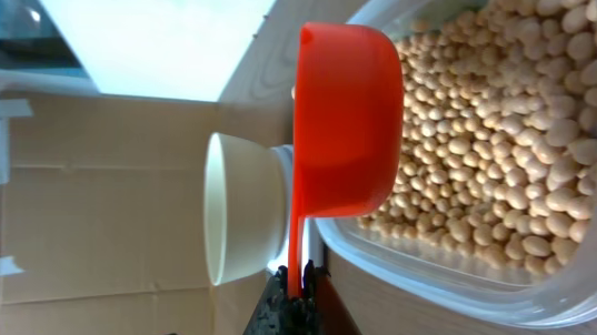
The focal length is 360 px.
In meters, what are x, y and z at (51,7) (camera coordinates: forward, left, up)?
(0.574, 0.401, 0.261)

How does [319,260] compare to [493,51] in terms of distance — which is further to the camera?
[319,260]

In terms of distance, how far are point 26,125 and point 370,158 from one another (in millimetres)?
1188

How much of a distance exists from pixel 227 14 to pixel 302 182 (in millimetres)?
576

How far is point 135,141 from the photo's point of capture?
1084mm

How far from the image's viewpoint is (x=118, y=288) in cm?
104.7

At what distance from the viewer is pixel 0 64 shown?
81.0 cm

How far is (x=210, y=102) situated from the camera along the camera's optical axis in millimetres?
1171

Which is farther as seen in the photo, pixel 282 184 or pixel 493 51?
pixel 282 184

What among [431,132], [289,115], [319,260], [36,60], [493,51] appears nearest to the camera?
[493,51]

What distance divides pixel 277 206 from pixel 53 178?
3.074 ft

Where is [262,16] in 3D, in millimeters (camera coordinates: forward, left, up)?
(600, 59, 251)

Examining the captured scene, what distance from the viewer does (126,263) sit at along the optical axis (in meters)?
1.058

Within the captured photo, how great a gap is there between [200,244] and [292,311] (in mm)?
1127

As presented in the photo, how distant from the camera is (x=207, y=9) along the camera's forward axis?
57.8 centimetres

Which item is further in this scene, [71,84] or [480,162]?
[71,84]

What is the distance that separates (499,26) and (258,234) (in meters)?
0.269

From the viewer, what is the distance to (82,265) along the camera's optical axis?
1017mm

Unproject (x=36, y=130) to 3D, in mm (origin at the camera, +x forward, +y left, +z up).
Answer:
(990, 740, 105)

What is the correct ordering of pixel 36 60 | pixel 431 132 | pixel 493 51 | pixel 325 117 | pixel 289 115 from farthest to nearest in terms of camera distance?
pixel 36 60 → pixel 289 115 → pixel 431 132 → pixel 493 51 → pixel 325 117

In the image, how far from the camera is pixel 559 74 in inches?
3.98

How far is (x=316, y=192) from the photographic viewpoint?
0.307ft

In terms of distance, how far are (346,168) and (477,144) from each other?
6.3 cm
